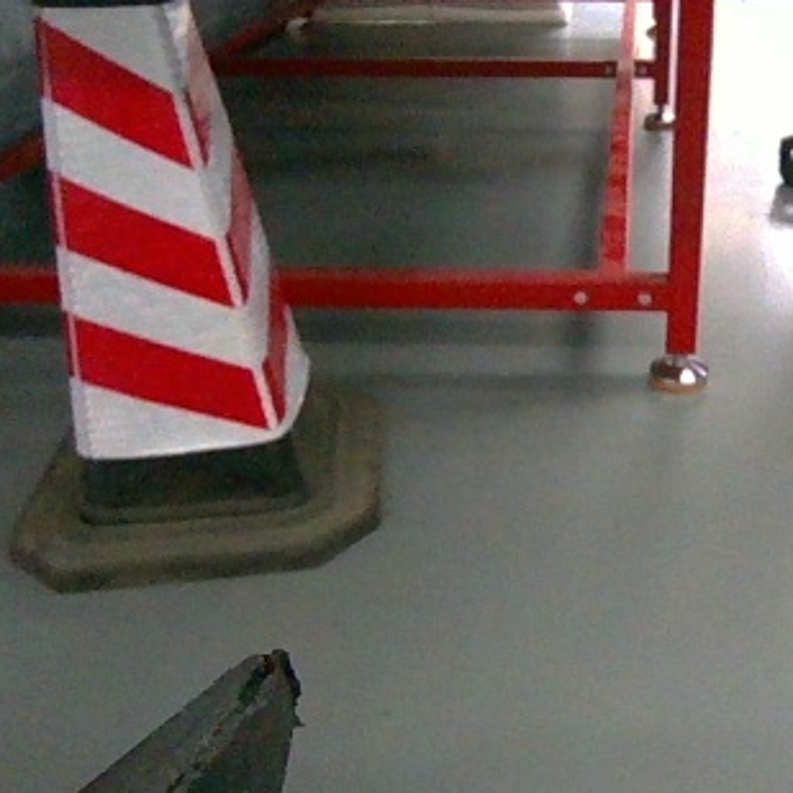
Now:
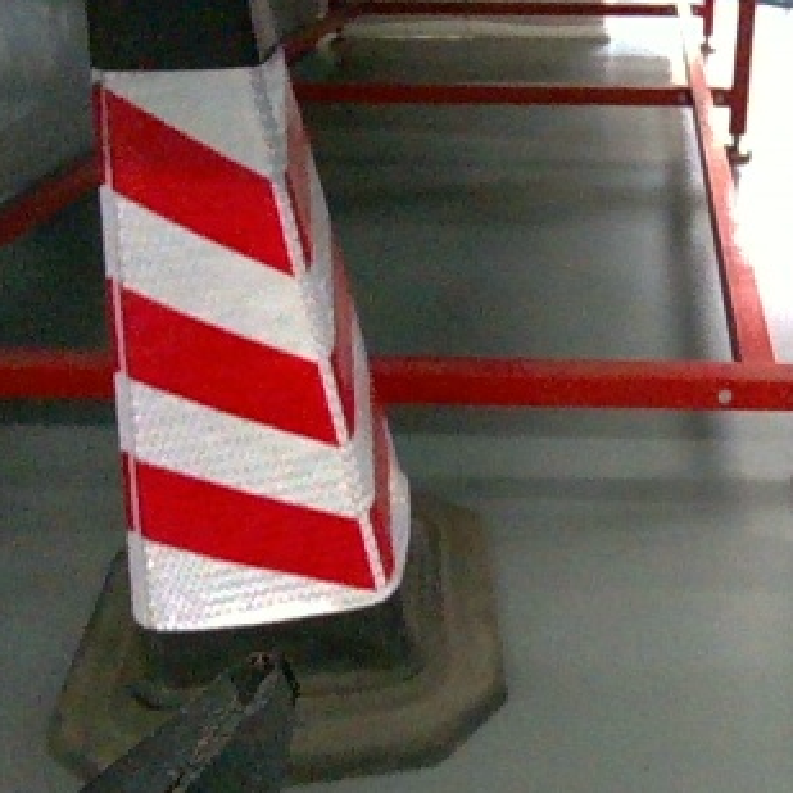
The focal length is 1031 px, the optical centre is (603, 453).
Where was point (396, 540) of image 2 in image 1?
[289, 393]
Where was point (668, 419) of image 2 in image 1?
[549, 329]
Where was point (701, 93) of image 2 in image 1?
[626, 65]
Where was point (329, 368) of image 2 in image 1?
[225, 244]
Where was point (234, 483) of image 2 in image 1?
[152, 337]
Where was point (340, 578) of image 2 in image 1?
[238, 418]
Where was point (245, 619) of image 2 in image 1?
[164, 450]
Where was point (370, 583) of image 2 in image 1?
[264, 423]
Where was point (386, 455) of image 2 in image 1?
[284, 326]
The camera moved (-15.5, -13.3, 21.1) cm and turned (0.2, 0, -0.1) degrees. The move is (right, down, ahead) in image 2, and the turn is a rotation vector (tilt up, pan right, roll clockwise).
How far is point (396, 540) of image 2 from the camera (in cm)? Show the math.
In image 1: (289, 393)
Lens distortion: small
Corrected for the turn = (289, 393) rotated by (-0.2, 0, 0.1) degrees = (289, 396)
Disparity in y = 396 - 540 = -144 px
Pixels from centre = 396 - 453 = -57 px
Depth = (focal length × move down - pixels from centre × move ahead) / disparity = (1031 × (-13.3) - (-57) × 21.1) / (-144) = (-13712.3 - (-1202.7)) / (-144) = -12509.6 / (-144) = 86.9 cm
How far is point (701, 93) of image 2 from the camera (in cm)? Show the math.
In image 1: (626, 65)
Lens distortion: small
Corrected for the turn = (626, 65) rotated by (-0.2, 0, 0.1) degrees = (627, 69)
Disparity in x = 627 - 701 = -74 px
Pixels from centre = 627 - 603 = 24 px
Depth = (focal length × move right - pixels from centre × move ahead) / disparity = (1031 × (-15.5) - 24 × 21.1) / (-74) = (-15980.5 - 506.4) / (-74) = -16486.9 / (-74) = 222.8 cm
